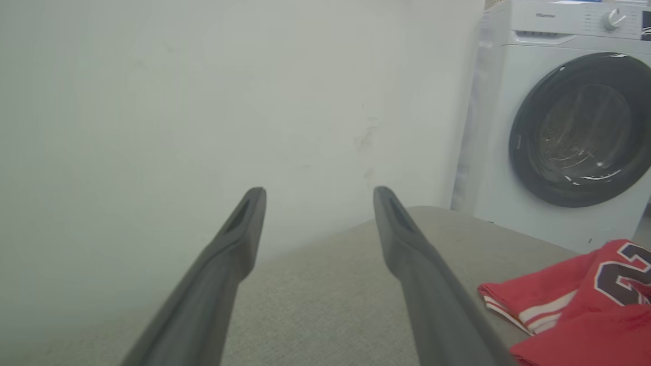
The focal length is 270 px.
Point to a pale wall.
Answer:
(197, 96)

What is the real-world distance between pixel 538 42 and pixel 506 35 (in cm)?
10.0

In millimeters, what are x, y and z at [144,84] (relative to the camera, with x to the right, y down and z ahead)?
(-266, -144, 395)

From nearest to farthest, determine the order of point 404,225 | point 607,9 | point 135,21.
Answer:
point 404,225 → point 135,21 → point 607,9

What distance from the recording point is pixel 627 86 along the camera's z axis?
2.607ft

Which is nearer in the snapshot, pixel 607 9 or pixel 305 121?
pixel 305 121

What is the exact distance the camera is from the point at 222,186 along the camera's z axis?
50.3 centimetres

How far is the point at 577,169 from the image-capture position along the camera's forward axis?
96.1cm

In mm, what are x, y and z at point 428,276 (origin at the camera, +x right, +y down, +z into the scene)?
(26, 24, 70)

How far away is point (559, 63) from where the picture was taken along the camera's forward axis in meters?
0.823

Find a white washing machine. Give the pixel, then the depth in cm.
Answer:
(581, 123), 92.7 cm

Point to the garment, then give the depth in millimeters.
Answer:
(593, 307), 252 millimeters

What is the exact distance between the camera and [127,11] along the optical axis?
1.187 ft

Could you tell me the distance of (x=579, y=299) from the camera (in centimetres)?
26.7

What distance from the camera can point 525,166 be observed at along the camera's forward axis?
0.937m

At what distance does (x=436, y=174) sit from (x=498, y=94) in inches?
12.89

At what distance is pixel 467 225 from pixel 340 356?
0.356 m

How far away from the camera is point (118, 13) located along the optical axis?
356 mm

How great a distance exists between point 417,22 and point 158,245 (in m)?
0.789

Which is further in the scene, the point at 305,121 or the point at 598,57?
the point at 598,57
